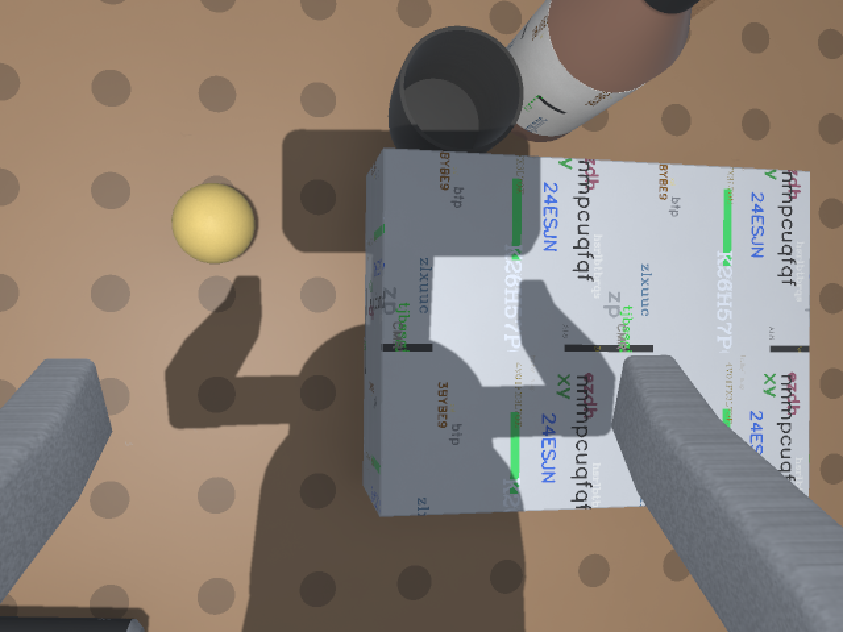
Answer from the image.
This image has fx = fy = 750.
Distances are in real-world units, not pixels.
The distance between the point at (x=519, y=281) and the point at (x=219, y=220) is 14.7 cm.
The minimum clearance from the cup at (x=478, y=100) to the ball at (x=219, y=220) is 8.4 cm.
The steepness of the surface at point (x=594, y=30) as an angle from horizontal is 62°.
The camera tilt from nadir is 11°.
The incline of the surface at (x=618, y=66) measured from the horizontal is 62°.
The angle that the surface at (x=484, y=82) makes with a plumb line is 4°.
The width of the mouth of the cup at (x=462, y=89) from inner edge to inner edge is 5.7 cm.
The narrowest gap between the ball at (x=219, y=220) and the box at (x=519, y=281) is 5.9 cm.
